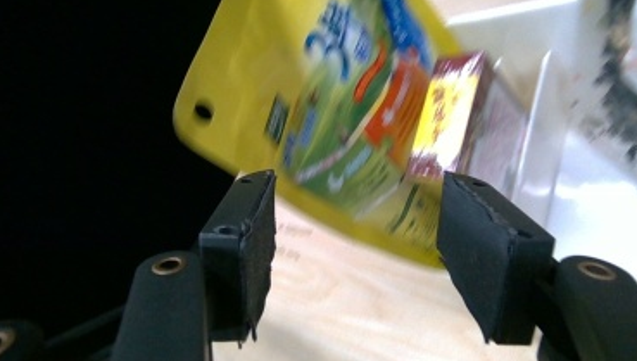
Q1. Between pixel column 208, row 87 and the small red-and-yellow packet seen at column 451, row 114, which is nearer the lens?
A1. Pixel column 208, row 87

Q2. So how far away from us is pixel column 423, row 18 in this picture?
A2. Approx. 8.1 in

Q3. Measure the small red-and-yellow packet seen at column 451, row 114 to pixel column 399, row 197, straight line.
A3. Approx. 1.8 in

Q4. Is pixel column 297, row 154 nearer the camera than pixel column 399, row 197, or is it the reverse?
A4. Pixel column 297, row 154

Q5. Compute the depth of pixel column 422, row 228 in camera coordinates.
A5. Approx. 7.5 in

Q6. Give me the range from the camera to pixel column 492, row 90.
A6. Approx. 6.8 in

Q7. Length of the straight line joining pixel column 422, row 228 and pixel column 297, row 154?
A7. Approx. 3.3 in

Q8. how far away is pixel column 423, row 18 from pixel column 208, row 87
A8. Approx. 5.7 in

